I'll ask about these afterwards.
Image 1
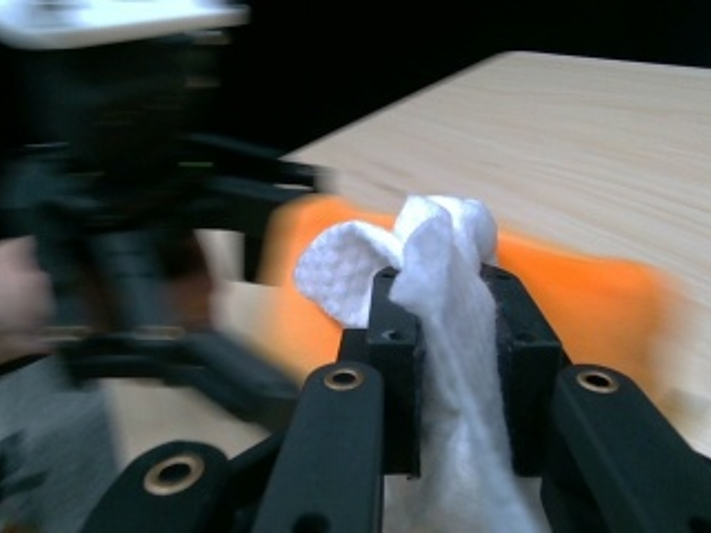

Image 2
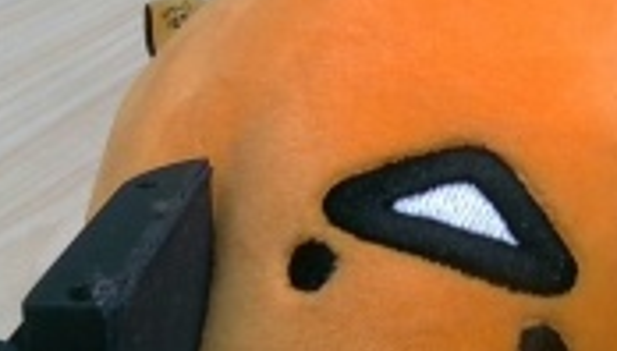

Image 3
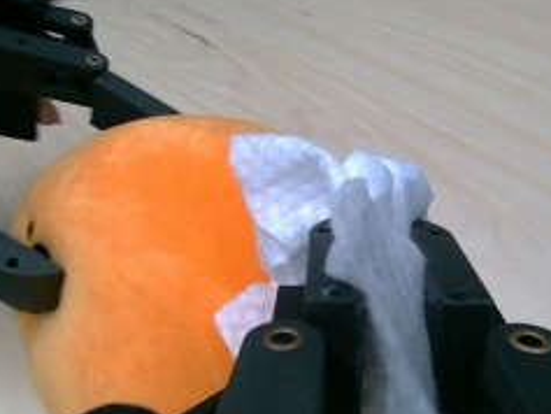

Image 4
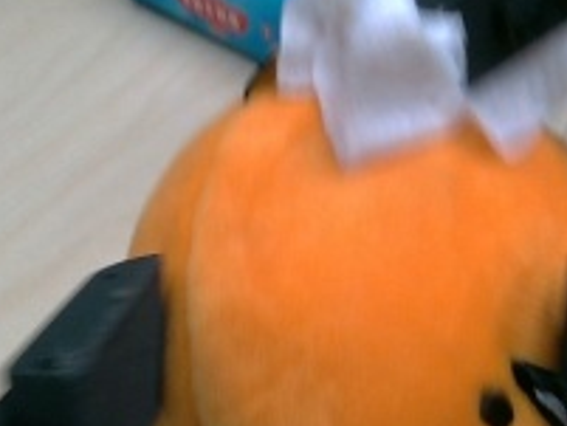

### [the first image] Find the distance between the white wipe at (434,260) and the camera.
It's about 8.5 cm away.

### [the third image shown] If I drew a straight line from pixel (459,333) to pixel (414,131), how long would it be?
It comes to 23.7 cm.

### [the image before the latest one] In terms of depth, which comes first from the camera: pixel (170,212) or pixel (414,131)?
It's pixel (170,212).

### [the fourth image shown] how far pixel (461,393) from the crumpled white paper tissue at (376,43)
Straight line: 5.9 cm.

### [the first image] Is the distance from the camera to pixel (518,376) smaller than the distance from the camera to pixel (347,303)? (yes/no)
yes

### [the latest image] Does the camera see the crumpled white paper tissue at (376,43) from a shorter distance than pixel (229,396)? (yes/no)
no

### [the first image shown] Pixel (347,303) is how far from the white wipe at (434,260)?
The distance is about 3.6 cm.

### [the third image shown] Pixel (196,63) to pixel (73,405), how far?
Approximately 31.6 cm.

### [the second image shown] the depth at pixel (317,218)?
Looks like 8.8 cm.

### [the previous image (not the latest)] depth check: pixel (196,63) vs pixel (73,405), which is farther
I'd go with pixel (196,63).

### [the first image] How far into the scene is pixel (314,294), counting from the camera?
It's about 12.2 cm away.

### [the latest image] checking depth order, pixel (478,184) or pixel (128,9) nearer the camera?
It looks like pixel (478,184) is nearer.

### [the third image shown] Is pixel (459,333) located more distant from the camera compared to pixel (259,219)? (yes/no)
no

